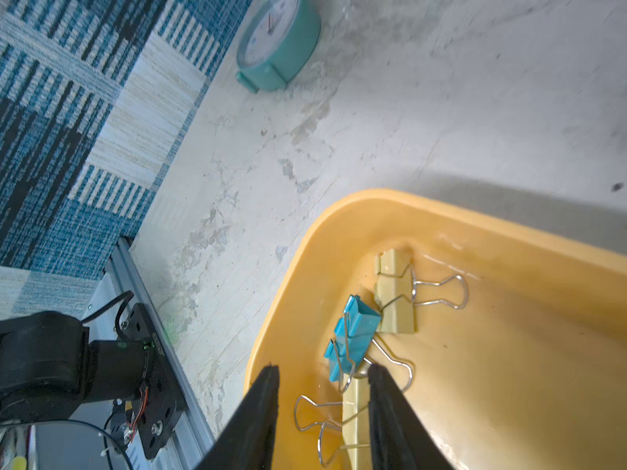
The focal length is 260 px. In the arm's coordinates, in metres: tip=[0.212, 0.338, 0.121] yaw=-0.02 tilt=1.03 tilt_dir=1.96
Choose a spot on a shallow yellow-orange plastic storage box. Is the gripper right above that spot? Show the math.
Shallow yellow-orange plastic storage box: at (558, 377)
Spot straight below the gripper: (410, 377)
Offset right in the picture ≈ 0.075 m
Offset up in the picture ≈ 0.001 m
Picture right, in the arm's axes = (cos(yaw), sin(yaw)) = (cos(-0.02), sin(-0.02)) = (1.000, -0.020)
Picture up, in the arm's axes = (-sin(yaw), cos(yaw)) = (0.020, 1.000)
Move = offset right × picture right + offset up × picture up = 0.075 × (1.000, -0.020) + 0.001 × (0.020, 1.000) = (0.075, -0.001) m
New position = tip + move = (0.212, 0.338) + (0.075, -0.001) = (0.287, 0.337) m
Length of the move = √(0.075² + (-0.001)²) = 0.075 m
Lined up (within 0.02 m)? 0.075 ≥ 0.02, so no
